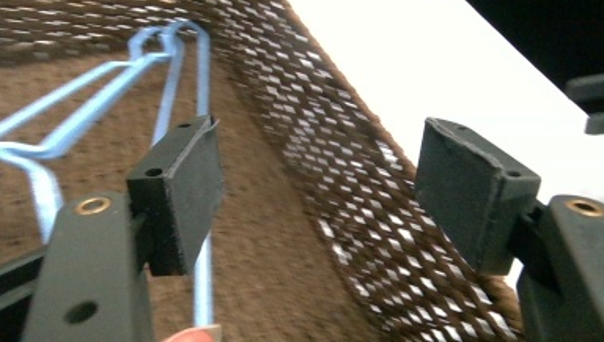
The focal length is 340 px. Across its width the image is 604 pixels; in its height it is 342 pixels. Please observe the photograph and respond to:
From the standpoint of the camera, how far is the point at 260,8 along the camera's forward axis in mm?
255

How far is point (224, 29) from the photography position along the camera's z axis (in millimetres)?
314

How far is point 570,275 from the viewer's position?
0.062 metres

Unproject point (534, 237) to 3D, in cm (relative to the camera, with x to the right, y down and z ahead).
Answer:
(5.2, 1.5, 7.7)

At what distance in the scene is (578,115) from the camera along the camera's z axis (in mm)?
547

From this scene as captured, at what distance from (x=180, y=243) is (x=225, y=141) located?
22.1 centimetres

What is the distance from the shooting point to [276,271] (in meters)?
0.248

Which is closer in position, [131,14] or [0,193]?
[0,193]

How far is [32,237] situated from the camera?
0.691 ft

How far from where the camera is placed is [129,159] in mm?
258

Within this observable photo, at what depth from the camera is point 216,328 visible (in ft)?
0.677

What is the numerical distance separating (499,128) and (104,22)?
46.8 centimetres

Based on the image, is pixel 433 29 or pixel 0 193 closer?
pixel 0 193

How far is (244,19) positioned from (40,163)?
0.606 feet

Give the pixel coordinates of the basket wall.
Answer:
(298, 103)

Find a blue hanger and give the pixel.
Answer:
(202, 95)

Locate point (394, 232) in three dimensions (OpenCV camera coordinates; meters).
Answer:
(0.056, 0.037, 0.207)

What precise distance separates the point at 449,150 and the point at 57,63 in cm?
31.7

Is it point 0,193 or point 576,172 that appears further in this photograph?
point 576,172
